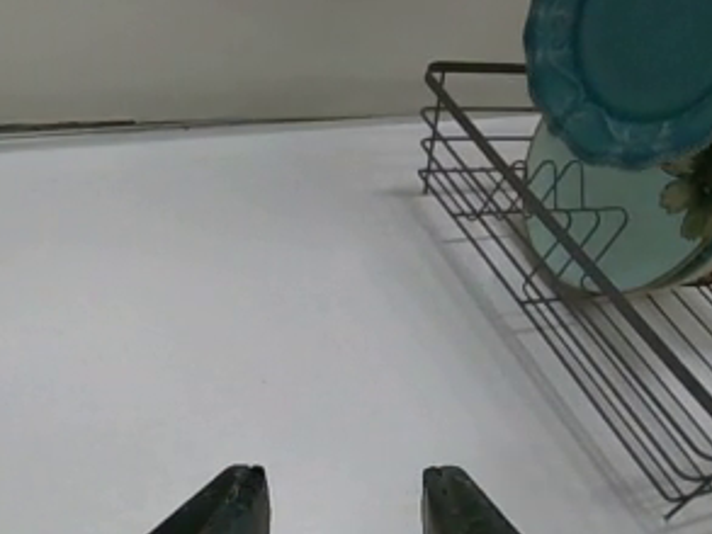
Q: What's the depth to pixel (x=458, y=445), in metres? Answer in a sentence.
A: Along the camera's viewing axis, pixel (x=458, y=445) is 0.618 metres out.
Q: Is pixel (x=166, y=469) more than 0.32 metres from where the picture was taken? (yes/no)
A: Yes.
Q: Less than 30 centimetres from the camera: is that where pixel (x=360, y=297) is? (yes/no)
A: No.
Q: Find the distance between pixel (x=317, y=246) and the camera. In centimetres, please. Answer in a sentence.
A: In this image, the depth of pixel (x=317, y=246) is roughly 74.5 centimetres.
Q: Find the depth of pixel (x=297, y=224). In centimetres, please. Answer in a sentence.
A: The depth of pixel (x=297, y=224) is 76.0 centimetres.
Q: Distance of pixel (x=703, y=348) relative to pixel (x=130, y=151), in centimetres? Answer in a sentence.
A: The actual distance between pixel (x=130, y=151) and pixel (x=703, y=348) is close to 49.8 centimetres.
